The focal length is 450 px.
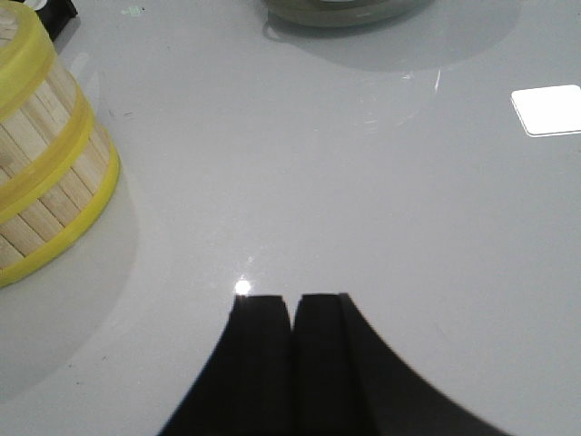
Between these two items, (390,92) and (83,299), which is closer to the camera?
(83,299)

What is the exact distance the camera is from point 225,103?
47.7cm

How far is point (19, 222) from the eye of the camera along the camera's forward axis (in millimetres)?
335

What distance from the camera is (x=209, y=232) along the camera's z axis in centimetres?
36.0

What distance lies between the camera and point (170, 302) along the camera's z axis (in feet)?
1.058

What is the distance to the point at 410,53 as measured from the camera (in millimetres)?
479

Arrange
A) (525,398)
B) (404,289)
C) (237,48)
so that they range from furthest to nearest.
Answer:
1. (237,48)
2. (404,289)
3. (525,398)

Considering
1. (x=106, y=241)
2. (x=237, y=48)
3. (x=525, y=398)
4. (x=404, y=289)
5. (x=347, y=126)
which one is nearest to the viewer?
(x=525, y=398)

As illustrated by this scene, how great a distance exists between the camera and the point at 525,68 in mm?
431

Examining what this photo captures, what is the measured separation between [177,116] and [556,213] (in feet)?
1.177

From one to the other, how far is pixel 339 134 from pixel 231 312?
0.319 metres

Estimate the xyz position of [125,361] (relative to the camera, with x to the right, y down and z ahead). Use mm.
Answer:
(-107, 102, 298)

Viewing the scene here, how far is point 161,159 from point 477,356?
1.041 feet

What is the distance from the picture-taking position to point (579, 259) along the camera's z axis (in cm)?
29.1

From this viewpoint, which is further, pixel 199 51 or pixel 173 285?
pixel 199 51

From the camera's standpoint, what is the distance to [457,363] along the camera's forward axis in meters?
0.263

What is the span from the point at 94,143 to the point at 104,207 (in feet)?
0.187

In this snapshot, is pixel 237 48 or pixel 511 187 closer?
pixel 511 187

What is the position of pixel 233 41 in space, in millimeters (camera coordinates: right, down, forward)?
(-68, -208, 564)

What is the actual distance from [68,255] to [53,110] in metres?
0.116

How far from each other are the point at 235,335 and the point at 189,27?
23.32 inches

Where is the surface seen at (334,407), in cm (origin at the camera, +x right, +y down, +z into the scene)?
(0.8, 3.6, 8.0)

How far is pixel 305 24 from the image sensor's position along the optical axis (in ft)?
1.737
